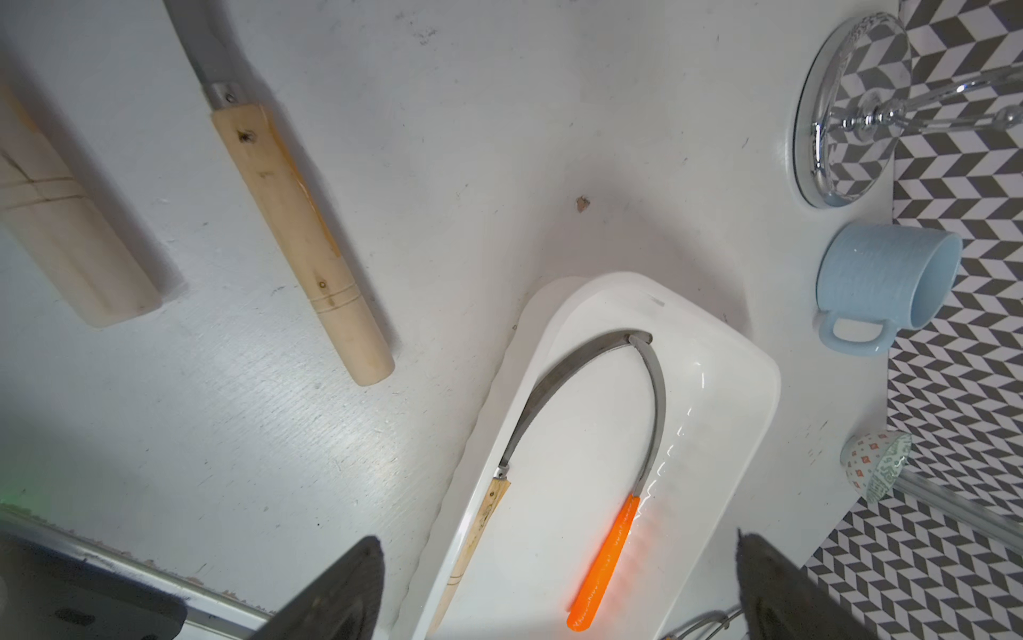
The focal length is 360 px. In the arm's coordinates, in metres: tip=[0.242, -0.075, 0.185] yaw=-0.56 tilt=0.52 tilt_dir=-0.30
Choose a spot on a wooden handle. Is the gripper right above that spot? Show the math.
Wooden handle: pixel (260, 156)
Spot straight below the gripper: (415, 344)
Gap right in the image ≈ -0.059 m
Gap up in the image ≈ 0.100 m
Image right, in the arm's axes = (cos(yaw), sin(yaw)) = (cos(-0.56), sin(-0.56)) = (0.847, -0.531)
Image up, in the arm's axes = (-sin(yaw), cos(yaw)) = (0.531, 0.847)
Move = gap right × image right + gap up × image up = -0.059 × (0.847, -0.531) + 0.100 × (0.531, 0.847) = (0.003, 0.116) m
Goal = tip + move = (0.242, -0.075) + (0.003, 0.116) = (0.245, 0.041) m
Distance to move = √(0.003² + 0.116²) = 0.116 m
Lined up (within 0.02 m)? 0.116 ≥ 0.02, so no
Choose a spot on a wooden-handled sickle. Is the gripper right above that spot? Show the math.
Wooden-handled sickle: pixel (605, 343)
Spot straight below the gripper: (415, 344)
Gap right in the image ≈ 0.149 m
Gap up in the image ≈ -0.022 m
Image right, in the arm's axes = (cos(yaw), sin(yaw)) = (cos(-0.56), sin(-0.56)) = (0.847, -0.531)
Image up, in the arm's axes = (-sin(yaw), cos(yaw)) = (0.531, 0.847)
Move = gap right × image right + gap up × image up = 0.149 × (0.847, -0.531) + (-0.022) × (0.531, 0.847) = (0.115, -0.098) m
Goal = tip + move = (0.242, -0.075) + (0.115, -0.098) = (0.357, -0.173) m
Distance to move = √(0.115² + (-0.098)²) = 0.151 m
Lined up (within 0.02 m)? 0.151 ≥ 0.02, so no
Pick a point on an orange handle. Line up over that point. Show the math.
Orange handle: pixel (594, 585)
Spot straight below the gripper: (415, 344)
Gap right in the image ≈ 0.148 m
Gap up in the image ≈ -0.275 m
Image right, in the arm's axes = (cos(yaw), sin(yaw)) = (cos(-0.56), sin(-0.56)) = (0.847, -0.531)
Image up, in the arm's axes = (-sin(yaw), cos(yaw)) = (0.531, 0.847)
Move = gap right × image right + gap up × image up = 0.148 × (0.847, -0.531) + (-0.275) × (0.531, 0.847) = (-0.021, -0.312) m
Goal = tip + move = (0.242, -0.075) + (-0.021, -0.312) = (0.221, -0.387) m
Distance to move = √((-0.021)² + (-0.312)²) = 0.313 m
Lined up before the move (within 0.02 m)? 0.313 ≥ 0.02, so no
